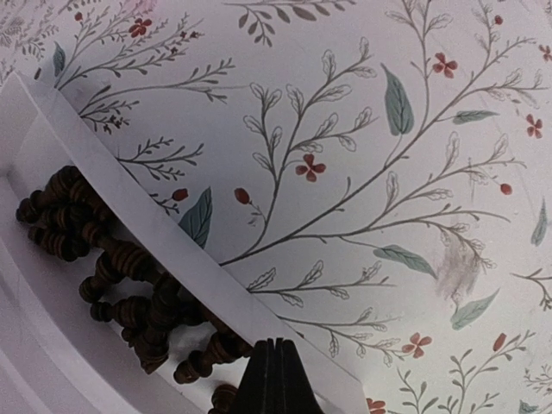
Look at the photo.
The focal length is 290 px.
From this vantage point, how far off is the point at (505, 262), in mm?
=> That's 116 millimeters.
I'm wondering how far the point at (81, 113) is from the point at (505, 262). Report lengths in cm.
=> I get 25.0 centimeters.
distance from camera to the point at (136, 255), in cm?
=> Approximately 12.4 centimeters.
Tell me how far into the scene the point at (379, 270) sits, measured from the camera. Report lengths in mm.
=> That's 125 millimeters.
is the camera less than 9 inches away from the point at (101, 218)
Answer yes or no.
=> yes
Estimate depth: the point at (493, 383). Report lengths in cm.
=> Close to 11.6 centimeters.
